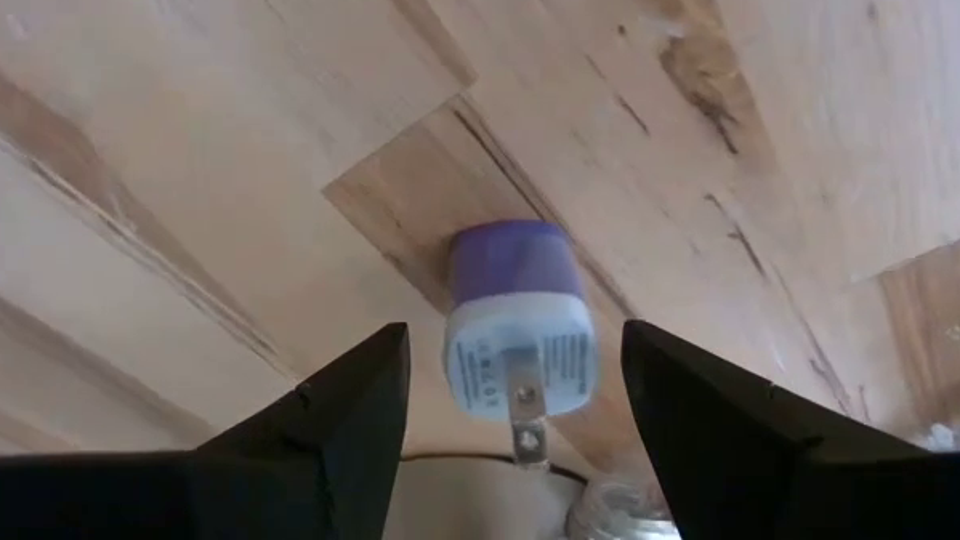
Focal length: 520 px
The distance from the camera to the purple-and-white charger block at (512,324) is 0.108 m.
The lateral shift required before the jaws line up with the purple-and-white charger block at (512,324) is 0.003 m left.
